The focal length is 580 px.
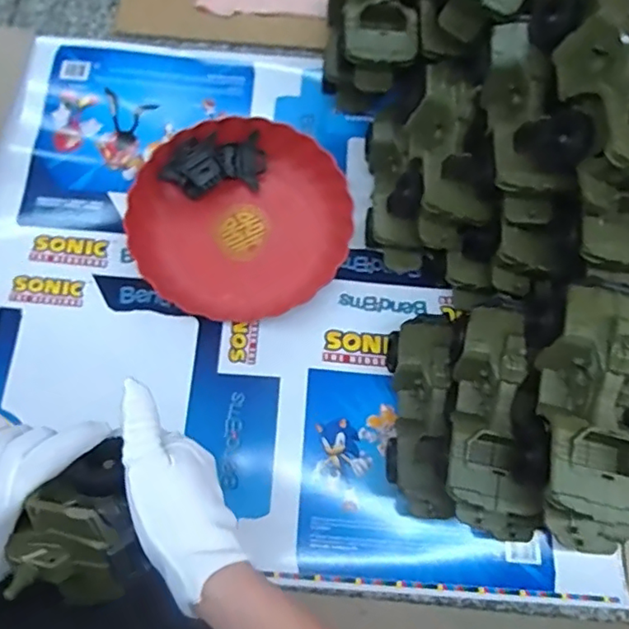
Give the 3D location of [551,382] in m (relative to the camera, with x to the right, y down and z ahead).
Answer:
(0.191, 0.055, 0.473)

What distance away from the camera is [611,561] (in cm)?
58.7

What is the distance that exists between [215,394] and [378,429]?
177 millimetres

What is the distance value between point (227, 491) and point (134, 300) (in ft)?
0.760

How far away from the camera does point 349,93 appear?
70.6 cm

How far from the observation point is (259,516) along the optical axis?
579mm

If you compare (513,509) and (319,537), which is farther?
(319,537)

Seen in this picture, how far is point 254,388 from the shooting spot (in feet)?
2.021

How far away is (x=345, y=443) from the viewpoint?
607 millimetres

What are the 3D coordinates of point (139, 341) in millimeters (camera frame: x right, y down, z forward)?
(-191, 30, 623)

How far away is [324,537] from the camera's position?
57.2cm

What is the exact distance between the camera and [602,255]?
1.598 ft

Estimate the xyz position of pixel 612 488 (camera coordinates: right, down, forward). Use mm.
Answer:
(209, 122, 415)

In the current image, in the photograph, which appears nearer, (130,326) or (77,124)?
(130,326)

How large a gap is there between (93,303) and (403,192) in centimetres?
35.7

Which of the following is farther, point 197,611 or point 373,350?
point 373,350

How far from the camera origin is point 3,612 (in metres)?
0.337

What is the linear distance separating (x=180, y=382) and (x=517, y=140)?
402 mm

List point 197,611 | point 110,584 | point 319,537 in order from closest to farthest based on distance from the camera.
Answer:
1. point 197,611
2. point 110,584
3. point 319,537

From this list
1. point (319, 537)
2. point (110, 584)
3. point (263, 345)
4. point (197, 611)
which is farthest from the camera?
point (263, 345)

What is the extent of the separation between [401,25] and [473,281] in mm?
287

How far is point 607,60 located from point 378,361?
344mm

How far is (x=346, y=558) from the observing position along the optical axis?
22.15 inches
